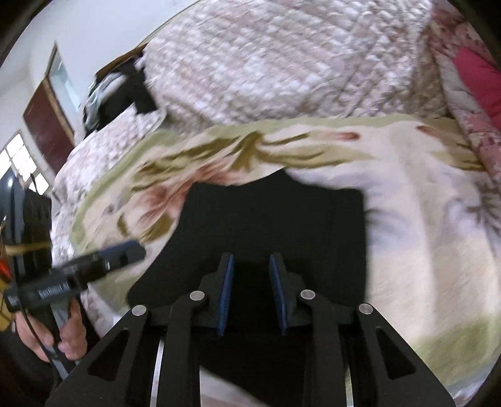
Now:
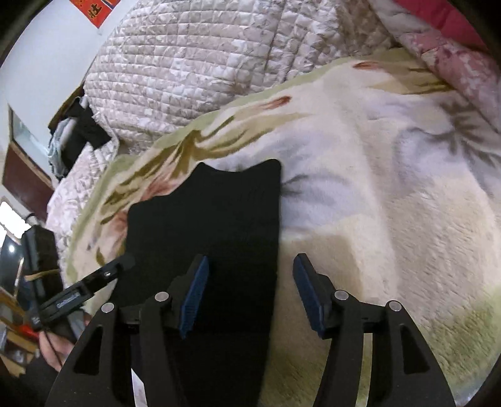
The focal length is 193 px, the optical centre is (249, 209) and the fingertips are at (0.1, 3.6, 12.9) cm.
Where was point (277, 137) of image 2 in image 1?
[353, 169]
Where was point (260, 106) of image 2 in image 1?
[333, 134]
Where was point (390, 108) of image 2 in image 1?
[444, 177]
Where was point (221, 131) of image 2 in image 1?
[292, 144]
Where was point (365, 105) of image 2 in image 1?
[427, 169]
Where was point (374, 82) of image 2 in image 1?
[432, 149]
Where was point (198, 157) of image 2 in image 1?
[262, 159]
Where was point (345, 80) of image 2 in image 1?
[409, 139]
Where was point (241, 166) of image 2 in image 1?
[320, 184]
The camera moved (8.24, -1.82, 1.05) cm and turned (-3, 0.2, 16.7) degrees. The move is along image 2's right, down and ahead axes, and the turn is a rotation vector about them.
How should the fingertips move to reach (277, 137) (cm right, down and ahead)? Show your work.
In image 1: (353, 169)
Lens distortion: too large to triangulate
Depth ≈ 20.6 cm
Right of the camera ≈ 3.2 cm
Down from the camera ≈ -8.2 cm
Offset = (right, down, depth) - fingertips = (3.2, -8.2, 20.6) - (0.1, 3.6, 12.9) = (3.1, -11.8, 7.7) cm
Between the fingers? no
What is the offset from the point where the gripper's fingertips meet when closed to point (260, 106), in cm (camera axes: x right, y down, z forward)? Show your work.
In image 1: (333, 134)
Lens distortion: too large to triangulate
Depth ≈ 28.4 cm
Right of the camera ≈ 1.9 cm
Down from the camera ≈ -17.0 cm
Offset = (right, down, depth) - fingertips = (1.9, -17.0, 28.4) - (0.1, 3.6, 12.9) = (1.8, -20.6, 15.5) cm
Between the fingers? no
